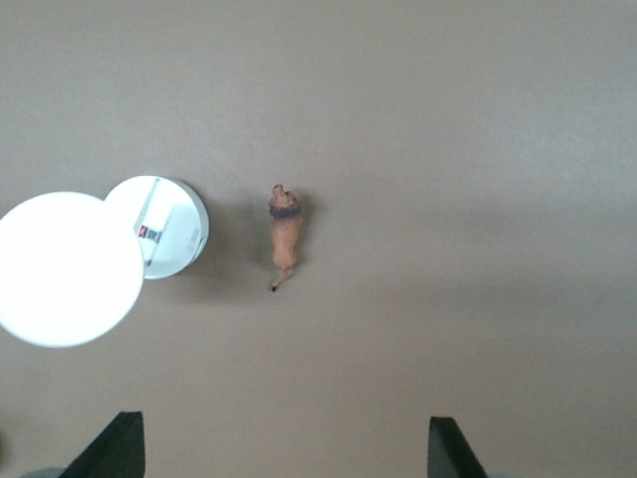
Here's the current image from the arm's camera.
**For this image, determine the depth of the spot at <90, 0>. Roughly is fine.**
About 22in

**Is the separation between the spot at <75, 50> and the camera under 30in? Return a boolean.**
True

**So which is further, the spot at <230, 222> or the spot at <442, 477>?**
The spot at <230, 222>

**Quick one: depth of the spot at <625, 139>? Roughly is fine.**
About 22in

